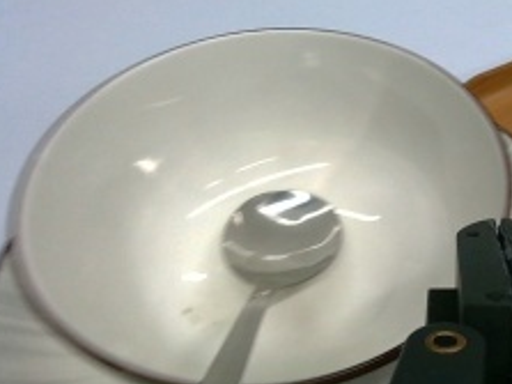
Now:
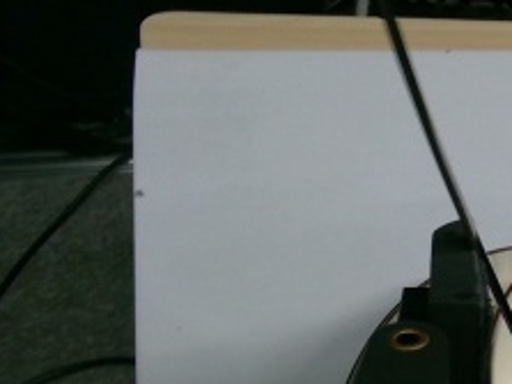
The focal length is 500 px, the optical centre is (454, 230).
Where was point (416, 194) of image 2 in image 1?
hidden
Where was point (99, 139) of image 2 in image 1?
out of view
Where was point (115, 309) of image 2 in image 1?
hidden
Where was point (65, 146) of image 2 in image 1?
out of view
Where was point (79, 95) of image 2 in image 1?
out of view
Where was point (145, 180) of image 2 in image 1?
out of view
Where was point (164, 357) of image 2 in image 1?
out of view
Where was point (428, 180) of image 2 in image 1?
hidden
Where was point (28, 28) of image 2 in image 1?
out of view
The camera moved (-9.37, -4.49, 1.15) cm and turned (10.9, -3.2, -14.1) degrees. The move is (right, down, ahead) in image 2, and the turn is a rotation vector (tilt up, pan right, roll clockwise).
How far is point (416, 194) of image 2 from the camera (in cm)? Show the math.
In image 1: hidden, so can't triangulate
Estimated depth: about 25.9 cm
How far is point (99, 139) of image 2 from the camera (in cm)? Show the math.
In image 1: out of view, so can't triangulate
Estimated depth: about 111.0 cm
